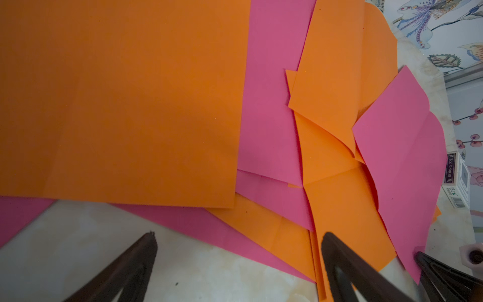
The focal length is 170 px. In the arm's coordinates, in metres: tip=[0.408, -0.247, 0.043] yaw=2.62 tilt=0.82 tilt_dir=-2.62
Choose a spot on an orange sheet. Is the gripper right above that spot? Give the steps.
Orange sheet: pixel (347, 209)
Where the gripper would land: (220, 231)
Error right in the image ≈ 0.142 m
Error up in the image ≈ 0.006 m
Image right, in the arm's axes = (cos(yaw), sin(yaw)) = (cos(2.62), sin(2.62)) = (-0.867, 0.498)
Image up, in the arm's axes = (-sin(yaw), cos(yaw)) = (-0.498, -0.867)
Move = error right · image right + error up · image up = 0.142 · (-0.867, 0.498) + 0.006 · (-0.498, -0.867) = (-0.126, 0.066) m
New position = tip + move = (0.408, -0.247) + (-0.126, 0.066) = (0.282, -0.181) m
Length of the move = √((-0.126)² + 0.066²) = 0.142 m
Lined up (within 0.02 m)? 0.142 ≥ 0.02, so no
